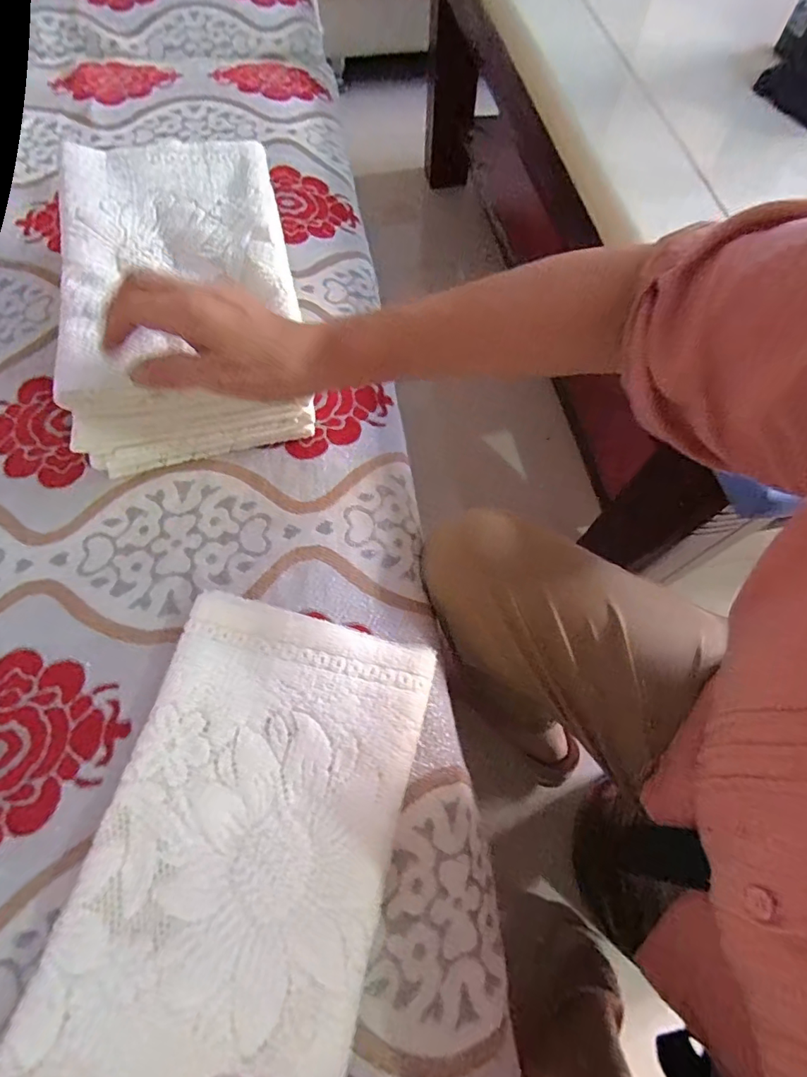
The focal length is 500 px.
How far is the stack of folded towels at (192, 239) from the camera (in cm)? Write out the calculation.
Endpoints: (180, 141), (180, 464)
Real span ≈ 30.7 cm
Apparent span = 464 - 141 = 323 px
Depth = focal length · real span / apparent span = 500 · 30.7 / 323 = 47.5 cm
